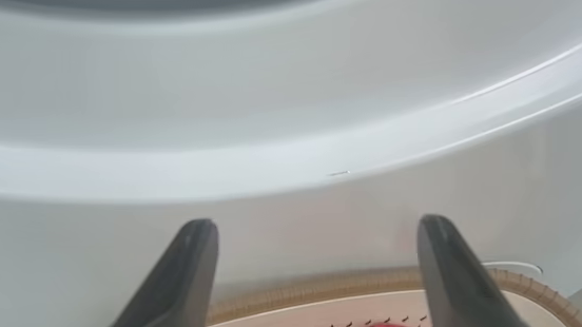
I'd like the distance from the camera to the spot at column 168, row 96. -> approximately 20.1 cm
The spot at column 209, row 27 or the spot at column 537, row 146, which one's closer? -> the spot at column 209, row 27
Give me the range from the camera to the spot at column 85, row 162. -> approximately 22.1 cm
Along the viewing direction, how far away is the spot at column 578, row 139? -> approximately 21.2 cm
What's the depth of the spot at column 131, row 159 in this frame? -> approximately 22.4 cm
Please report the distance between the lens and the spot at column 549, row 142. -> approximately 21.3 cm
Based on this photo, what's the distance between the spot at column 168, row 96 and the spot at column 85, row 162? -> approximately 5.1 cm
